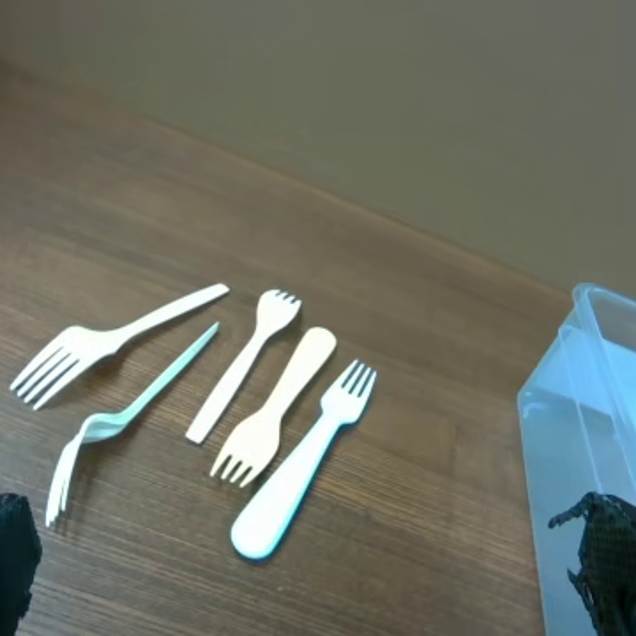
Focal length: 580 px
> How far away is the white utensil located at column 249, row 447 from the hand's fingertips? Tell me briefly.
approx 220 millimeters
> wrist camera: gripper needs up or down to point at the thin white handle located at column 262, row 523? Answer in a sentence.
Move down in the image.
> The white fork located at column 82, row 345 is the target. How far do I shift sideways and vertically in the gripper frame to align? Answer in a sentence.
In the tool frame, pointing the fingers straight at the white fork located at column 82, row 345 calls for a shift of 126 millimeters to the left and 79 millimeters down.
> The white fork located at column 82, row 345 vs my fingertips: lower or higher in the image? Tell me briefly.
The white fork located at column 82, row 345 is higher in the image.
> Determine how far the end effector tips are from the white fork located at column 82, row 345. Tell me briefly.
Close to 253 millimeters.
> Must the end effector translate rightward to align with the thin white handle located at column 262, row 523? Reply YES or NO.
NO
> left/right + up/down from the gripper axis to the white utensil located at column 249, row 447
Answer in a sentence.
Move 33 millimeters to the left and 126 millimeters down.
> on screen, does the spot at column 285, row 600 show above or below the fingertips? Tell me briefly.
In the image, the spot at column 285, row 600 is below the fingertips.
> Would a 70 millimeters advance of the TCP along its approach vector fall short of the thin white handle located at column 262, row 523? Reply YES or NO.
YES
